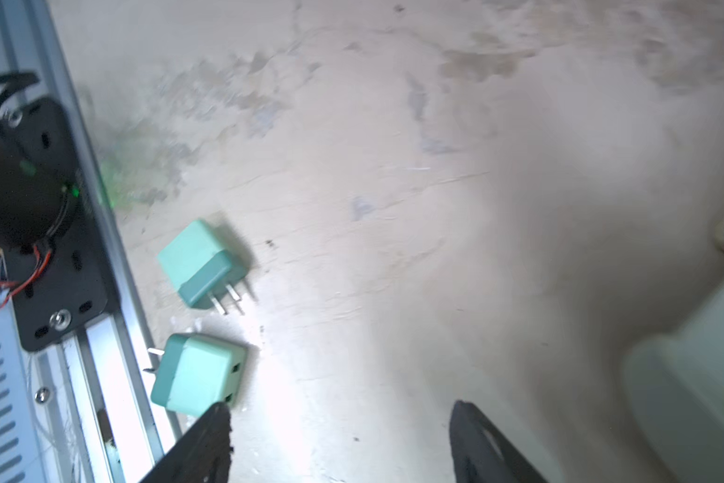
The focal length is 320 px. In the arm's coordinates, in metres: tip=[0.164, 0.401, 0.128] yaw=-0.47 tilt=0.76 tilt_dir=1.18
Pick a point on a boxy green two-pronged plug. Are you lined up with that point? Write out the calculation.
Boxy green two-pronged plug: pixel (202, 268)
Where the gripper would land, going straight down: (358, 382)
Error right in the picture ~ -0.102 m
Error up in the picture ~ 0.066 m
Picture right, in the arm's axes = (cos(yaw), sin(yaw)) = (cos(-0.47), sin(-0.47)) = (0.892, -0.453)
Picture up, in the arm's axes = (-sin(yaw), cos(yaw)) = (0.453, 0.892)
Move = error right * picture right + error up * picture up = -0.102 * (0.892, -0.453) + 0.066 * (0.453, 0.892) = (-0.061, 0.105) m
Goal = tip + move = (0.164, 0.401) + (-0.061, 0.105) = (0.103, 0.506) m
Distance to move = sqrt((-0.061)**2 + 0.105**2) = 0.121 m
Lined up (within 0.02 m)? 0.121 >= 0.02, so no
